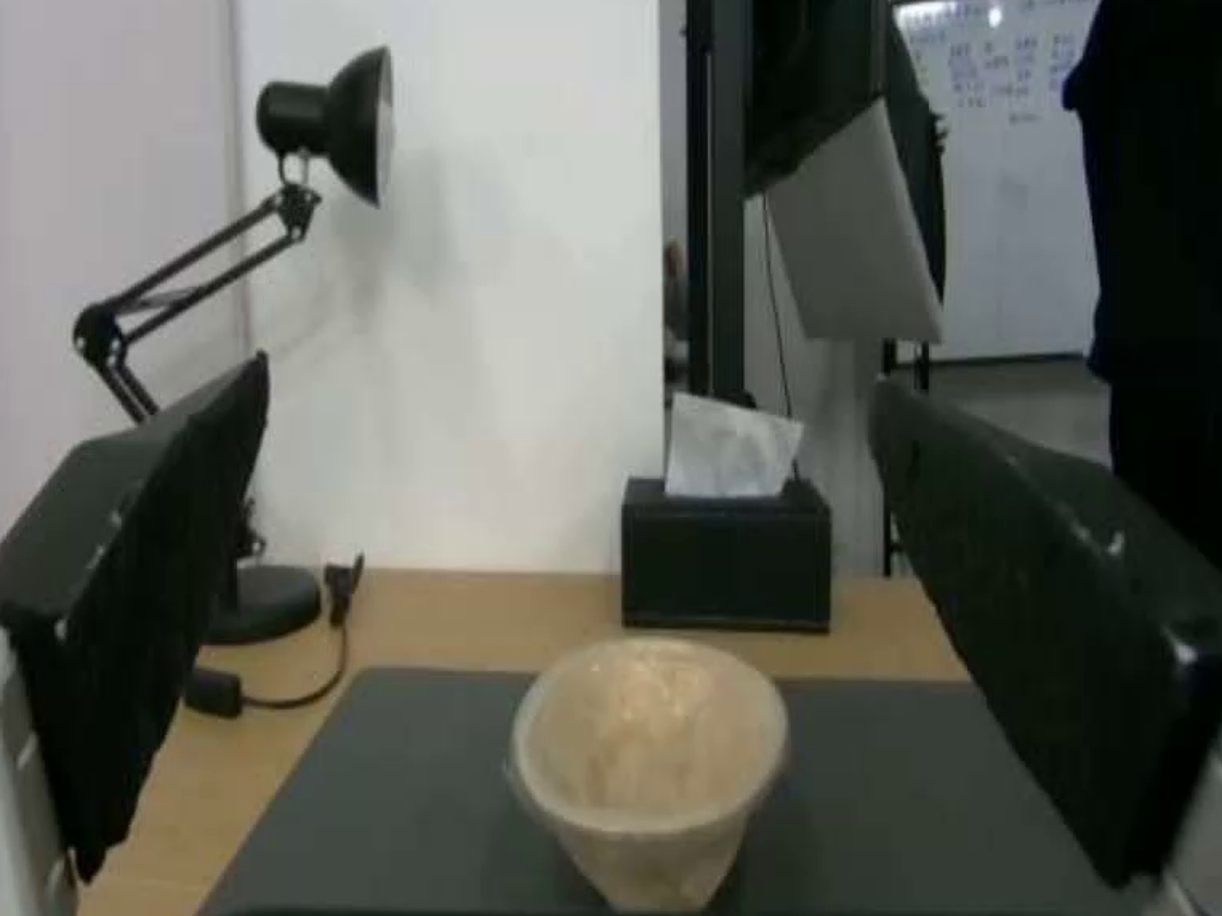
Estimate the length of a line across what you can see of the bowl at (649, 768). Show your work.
Real size ≈ 14.6 cm
Endpoints: (520, 704), (750, 819)
Size in pixels = √((750 - 520)² + (819 - 704)²) = 257 px
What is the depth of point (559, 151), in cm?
92.8
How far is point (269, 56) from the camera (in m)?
0.983
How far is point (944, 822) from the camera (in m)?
0.485
